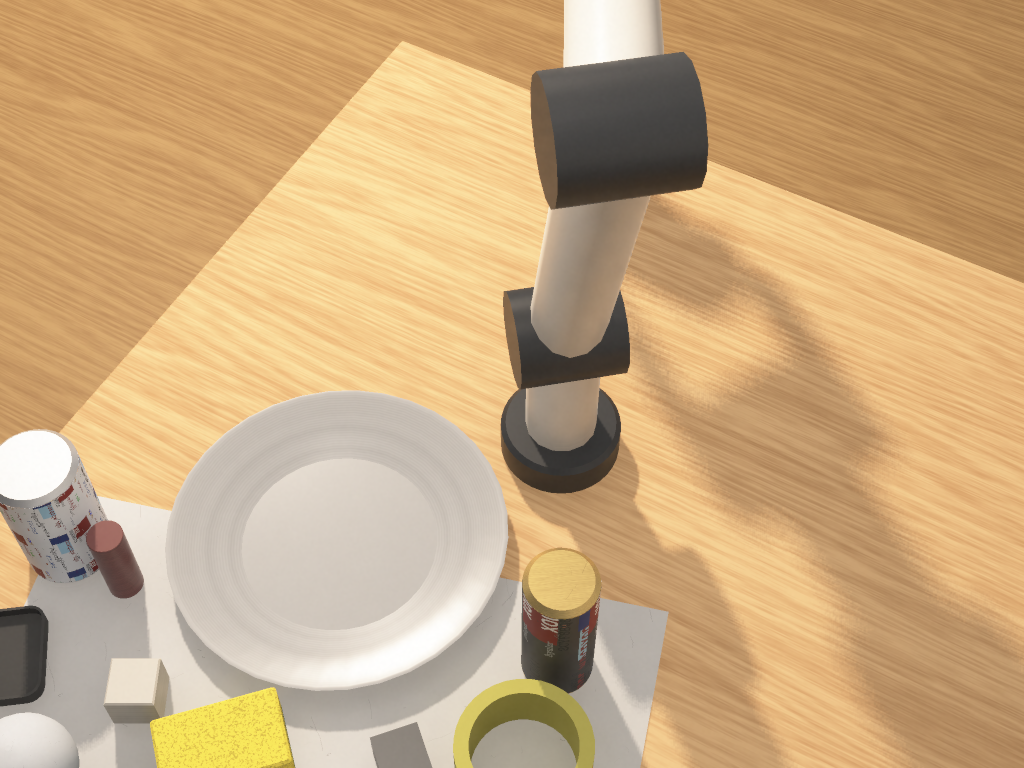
Q1. Find the distance between the cylinder at (115, 559) and the camera. Give it in centimeters.
A1. 107.1 centimeters

Q2. What's the camera's distance to the plate at (336, 540), in centimeters?
A2. 114.3 centimeters

Q3. Report the depth value at the surface at (44, 590). Give it in centimeters.
A3. 112.3 centimeters

Q4. In this picture, how far from the camera is the can at (49, 504), in centimeters?
A4. 103.4 centimeters

Q5. Camera-to-surface at (16, 342) range, in centimeters?
A5. 207.7 centimeters

Q6. From where this photo was taken, how far away is the block at (136, 690), in centimeters?
A6. 103.8 centimeters

Q7. Which is closer to the camera if you compare the surface at (319, 33) and the surface at (569, 501)?
A7. the surface at (569, 501)

Q8. If I'm looking through this camera, how far away is the surface at (256, 698), in centimeters?
A8. 103.6 centimeters

